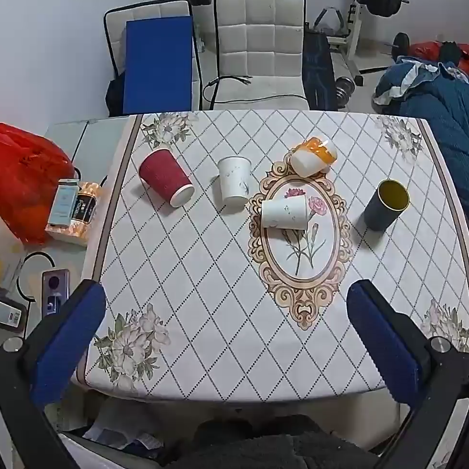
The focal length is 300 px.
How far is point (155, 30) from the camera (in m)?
1.115
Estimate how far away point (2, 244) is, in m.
0.520
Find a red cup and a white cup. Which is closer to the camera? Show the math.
Red cup: at (162, 173), depth: about 61.8 cm
White cup: at (279, 212), depth: about 56.1 cm
Depths: 56.1 < 61.8
Closer: white cup
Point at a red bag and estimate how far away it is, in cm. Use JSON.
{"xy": [14, 168], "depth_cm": 53.5}
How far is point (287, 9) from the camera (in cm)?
109.7
